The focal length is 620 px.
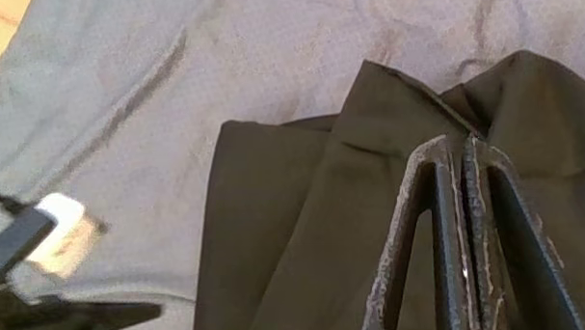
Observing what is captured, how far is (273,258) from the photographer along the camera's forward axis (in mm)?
468

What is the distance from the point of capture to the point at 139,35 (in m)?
0.627

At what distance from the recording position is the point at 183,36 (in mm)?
602

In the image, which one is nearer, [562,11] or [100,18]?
[562,11]

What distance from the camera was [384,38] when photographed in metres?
0.517

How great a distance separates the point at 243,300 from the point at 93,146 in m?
0.240

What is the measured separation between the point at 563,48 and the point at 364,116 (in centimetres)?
16.1

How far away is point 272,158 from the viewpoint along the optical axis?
1.622 feet

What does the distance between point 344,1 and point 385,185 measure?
190 millimetres

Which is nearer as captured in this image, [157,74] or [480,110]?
[480,110]

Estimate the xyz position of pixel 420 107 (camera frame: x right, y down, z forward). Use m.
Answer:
(0.092, -0.041, 0.437)

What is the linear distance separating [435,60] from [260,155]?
158mm

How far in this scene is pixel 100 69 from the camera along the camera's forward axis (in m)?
0.637

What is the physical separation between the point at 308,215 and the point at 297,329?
7.9cm

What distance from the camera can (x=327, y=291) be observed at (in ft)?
1.370

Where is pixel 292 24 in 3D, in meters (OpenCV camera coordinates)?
(0.002, -0.123, 0.557)

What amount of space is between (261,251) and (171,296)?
0.106m

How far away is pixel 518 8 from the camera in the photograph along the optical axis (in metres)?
0.474

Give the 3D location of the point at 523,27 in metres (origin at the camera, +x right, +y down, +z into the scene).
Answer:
(0.182, -0.109, 0.468)

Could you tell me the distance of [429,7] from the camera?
19.93 inches
